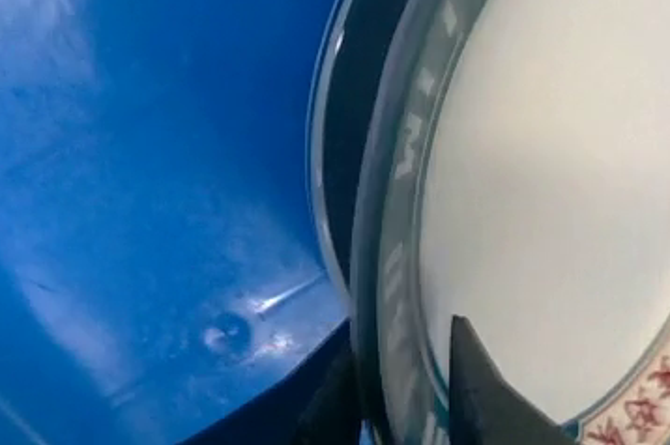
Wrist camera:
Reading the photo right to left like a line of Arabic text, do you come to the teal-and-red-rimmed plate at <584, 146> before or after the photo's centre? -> before
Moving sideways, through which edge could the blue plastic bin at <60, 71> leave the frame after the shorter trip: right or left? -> left
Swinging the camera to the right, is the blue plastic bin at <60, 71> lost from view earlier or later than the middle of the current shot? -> earlier
